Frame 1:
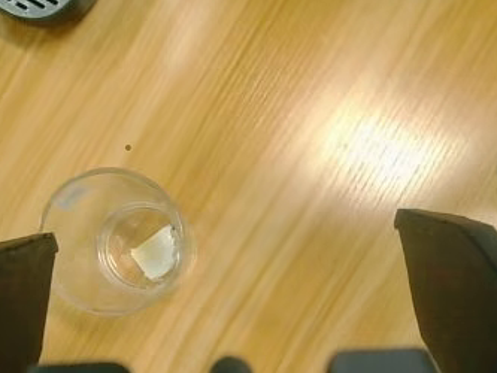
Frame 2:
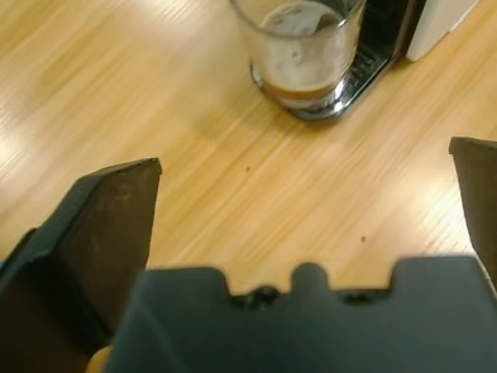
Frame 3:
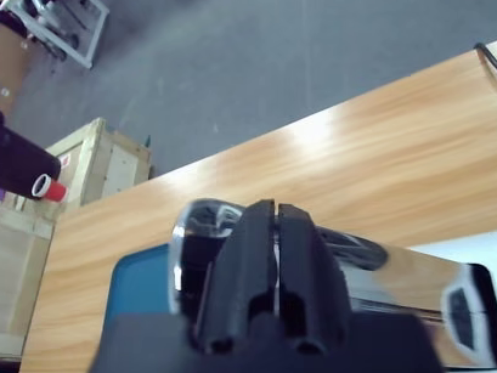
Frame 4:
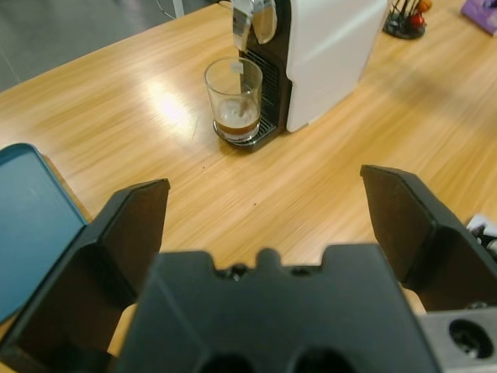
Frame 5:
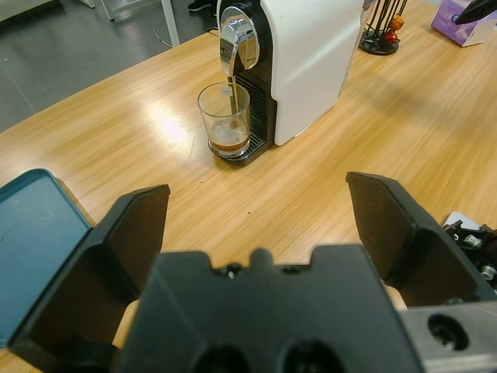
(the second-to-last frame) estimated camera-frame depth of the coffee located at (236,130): 0.35m.
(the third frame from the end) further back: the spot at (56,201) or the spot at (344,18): The spot at (344,18).
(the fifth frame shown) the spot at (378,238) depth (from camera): 0.09m.
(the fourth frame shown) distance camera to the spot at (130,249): 0.09m.
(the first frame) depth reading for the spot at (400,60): 0.31m.
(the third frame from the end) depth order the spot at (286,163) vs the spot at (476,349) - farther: The spot at (286,163).
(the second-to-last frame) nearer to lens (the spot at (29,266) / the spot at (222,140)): The spot at (29,266).
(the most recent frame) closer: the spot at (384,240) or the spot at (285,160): The spot at (384,240).
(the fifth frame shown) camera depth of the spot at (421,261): 0.08m.
